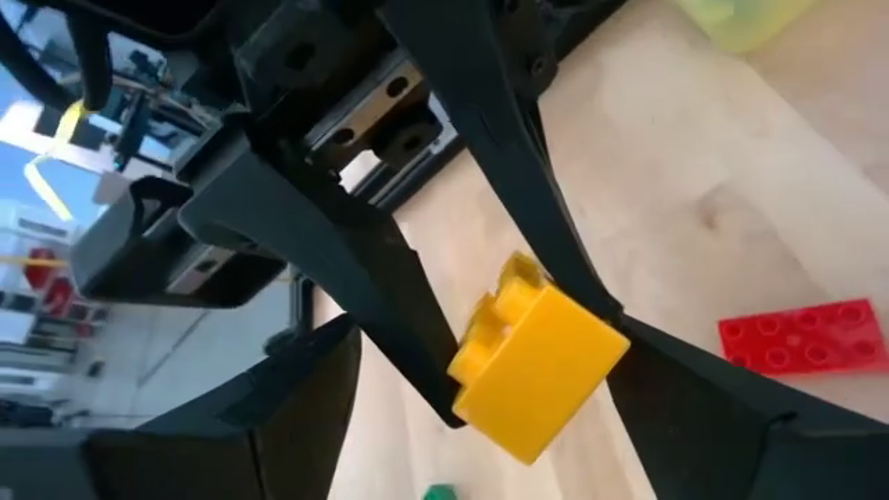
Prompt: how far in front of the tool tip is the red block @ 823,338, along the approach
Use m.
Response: The red block @ 823,338: 0.085 m.

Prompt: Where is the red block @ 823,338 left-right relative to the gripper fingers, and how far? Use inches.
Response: Something like 6.5 in to the right.

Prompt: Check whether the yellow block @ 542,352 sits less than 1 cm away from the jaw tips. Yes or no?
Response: no

